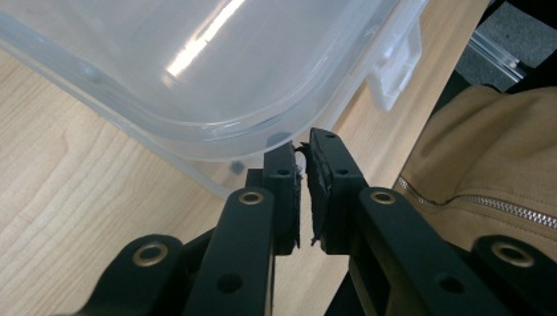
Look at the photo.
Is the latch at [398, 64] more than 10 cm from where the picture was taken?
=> Yep.
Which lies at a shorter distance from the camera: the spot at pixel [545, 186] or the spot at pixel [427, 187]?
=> The spot at pixel [545, 186].
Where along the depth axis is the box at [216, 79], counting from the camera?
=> About 26.5 cm.
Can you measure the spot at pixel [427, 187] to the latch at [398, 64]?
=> About 14.8 cm.
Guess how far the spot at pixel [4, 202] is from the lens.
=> About 21.3 cm.
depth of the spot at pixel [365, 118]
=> About 28.0 cm.
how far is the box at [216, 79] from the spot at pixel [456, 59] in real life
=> About 26.2 cm.
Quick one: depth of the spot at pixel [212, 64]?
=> About 26.6 cm.
